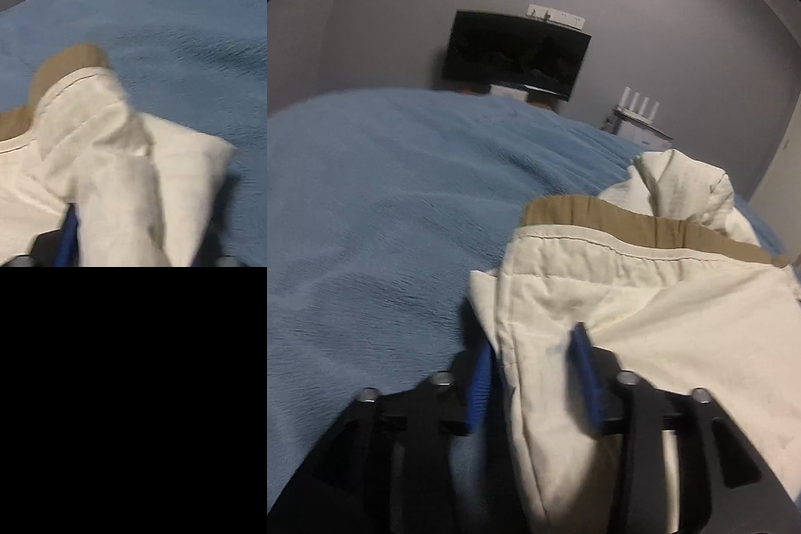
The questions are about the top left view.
So is the surface at (47, 187) further from the camera than 300 millimeters, would you say? Answer: no
Which one's nearer, the surface at (63, 103) or the surface at (214, 158)? Answer: Of the two, the surface at (63, 103) and the surface at (214, 158), the one nearest the camera is the surface at (214, 158).
please estimate depth for the surface at (56, 255) Answer: The camera's distance to the surface at (56, 255) comes out to 81 millimeters.
From the surface at (56, 255), how far is the surface at (214, 158)? Answer: The estimated distance from the surface at (214, 158) to the surface at (56, 255) is 65 millimeters.
